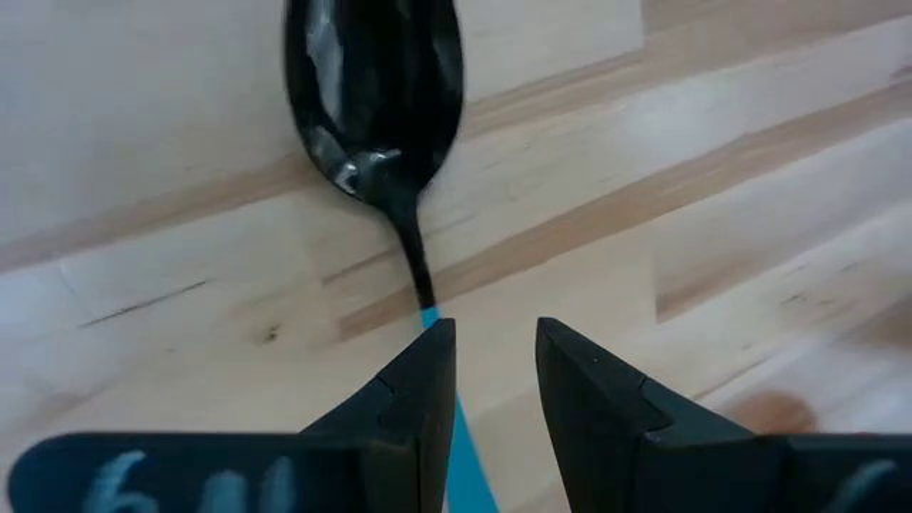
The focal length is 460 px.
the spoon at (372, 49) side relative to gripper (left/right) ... left
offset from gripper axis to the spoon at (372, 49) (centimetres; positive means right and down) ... (-3.0, -6.5)
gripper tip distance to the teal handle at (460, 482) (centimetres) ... 7.6
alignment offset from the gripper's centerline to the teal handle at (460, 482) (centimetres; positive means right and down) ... (-1.0, 7.1)
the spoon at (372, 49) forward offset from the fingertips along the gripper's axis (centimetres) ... 2.1
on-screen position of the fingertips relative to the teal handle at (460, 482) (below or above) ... above
